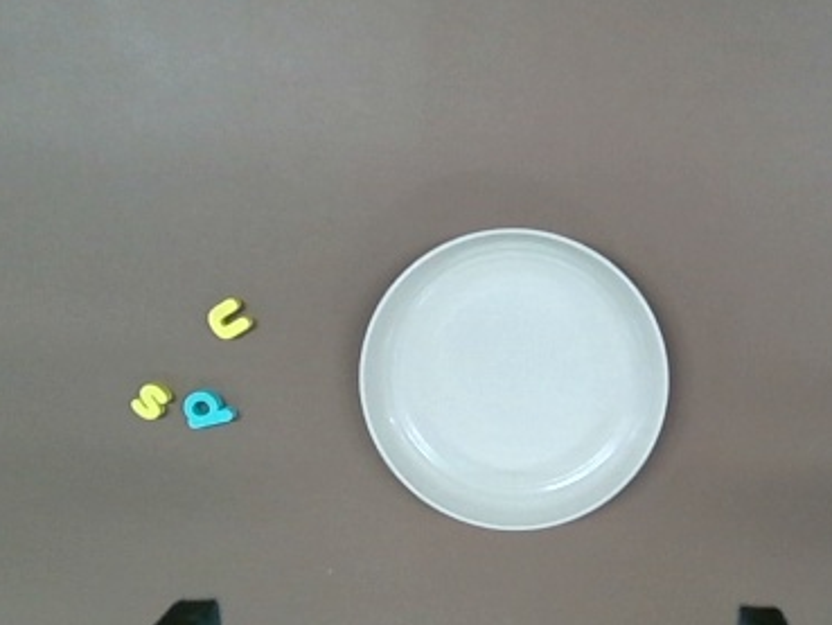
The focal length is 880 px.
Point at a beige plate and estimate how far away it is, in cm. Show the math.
Pixel: (515, 377)
Edges: (359, 380), (668, 380)
Size in the image = 668 − 359 = 309 px
Actual size ≈ 19.9 cm
Depth = focal length × actual size / size in the image = 880 × 19.9 / 309 = 56.7 cm
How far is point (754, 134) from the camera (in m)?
0.552
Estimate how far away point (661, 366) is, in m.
0.557
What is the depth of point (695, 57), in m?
0.547
